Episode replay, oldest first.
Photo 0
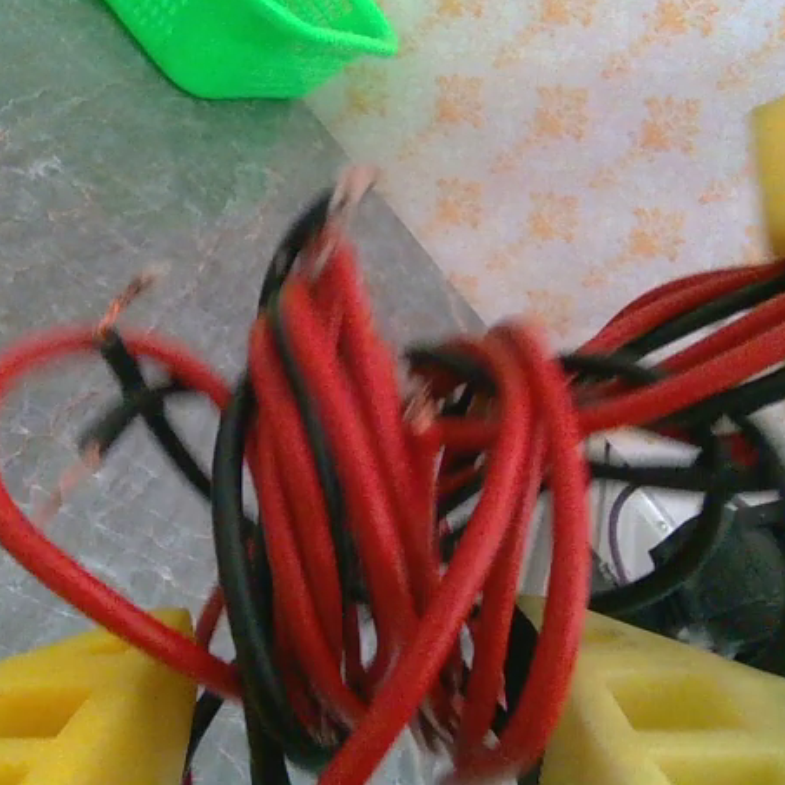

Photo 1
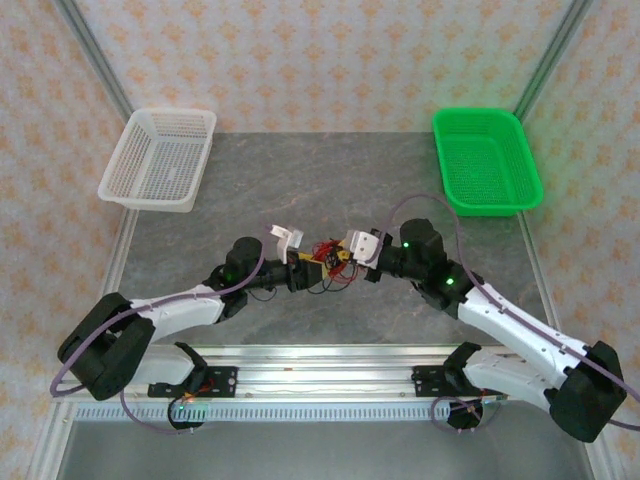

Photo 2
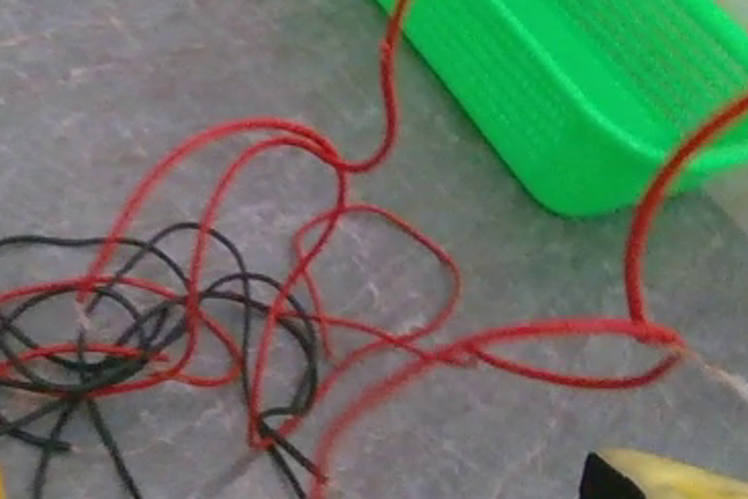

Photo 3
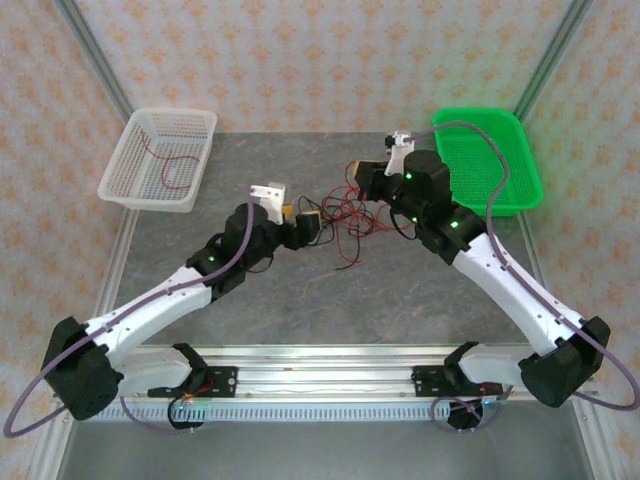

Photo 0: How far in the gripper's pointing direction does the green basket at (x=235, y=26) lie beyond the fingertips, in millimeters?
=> Around 404 mm forward.
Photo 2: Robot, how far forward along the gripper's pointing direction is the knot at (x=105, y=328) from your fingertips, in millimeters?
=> Approximately 242 mm.
